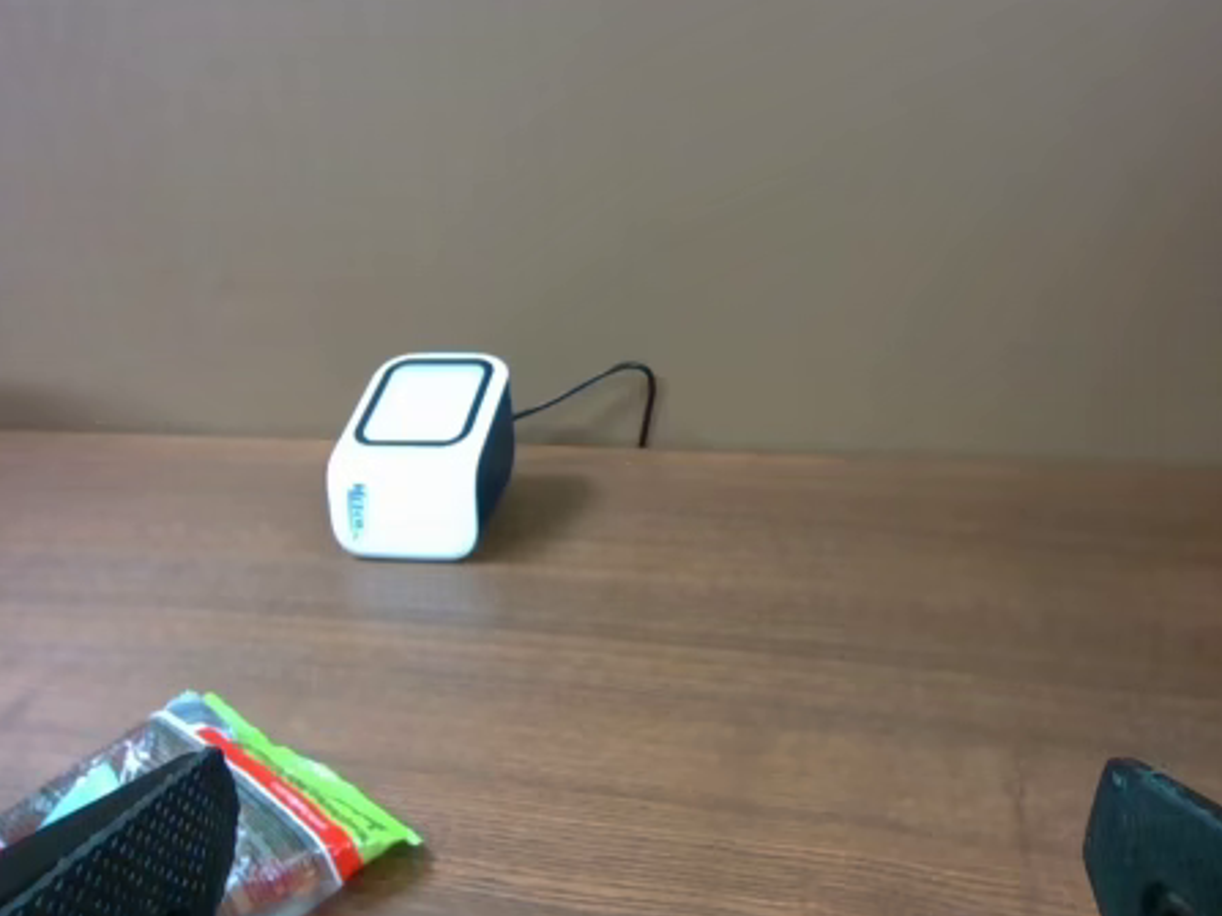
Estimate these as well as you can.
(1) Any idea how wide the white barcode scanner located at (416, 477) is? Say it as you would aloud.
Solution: Ten centimetres.
